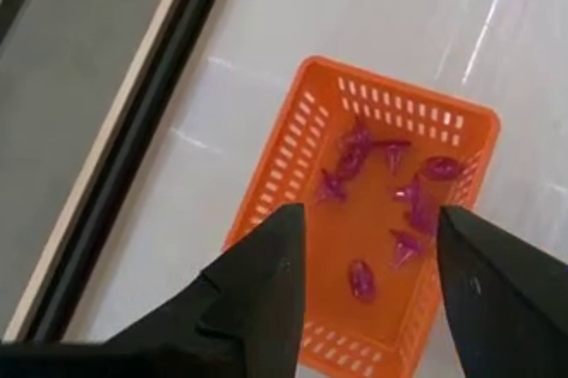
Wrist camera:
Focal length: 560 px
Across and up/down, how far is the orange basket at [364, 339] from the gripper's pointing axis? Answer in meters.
right 0.014m, down 0.165m
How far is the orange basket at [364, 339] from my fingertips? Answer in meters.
about 0.232m
